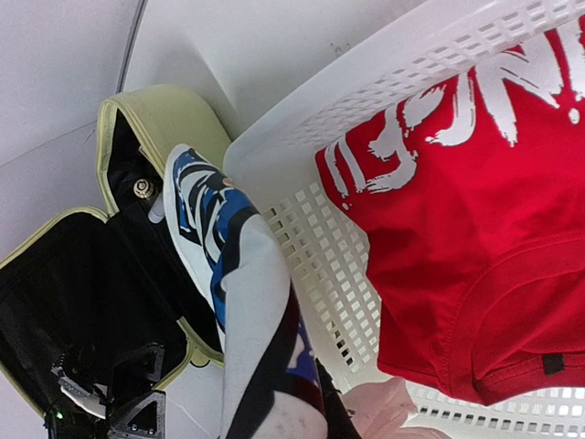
Can you tell how far pixel (170, 273) is from the camera, in centimeters? No need to be exact. -> 62 centimeters
Say which is more distant from the camera: pixel (291, 12) or pixel (132, 141). -> Pixel (132, 141)
How long would a straight line from pixel (389, 142) to pixel (170, 273) be, in centimeters? No need to be exact. -> 56 centimeters
Estimate how far from the lens pixel (80, 149) is. Use centimeters. No need to be exact. -> 66 centimeters
How far back from the lens is pixel (508, 202), in centimeters? No need to be exact. -> 14 centimeters
Pixel (389, 142) — depth, in centimeters? No need to be exact. -> 17 centimeters
Find the distance between pixel (38, 357) and the camera. Use centimeters. No need to be exact. -> 45 centimeters
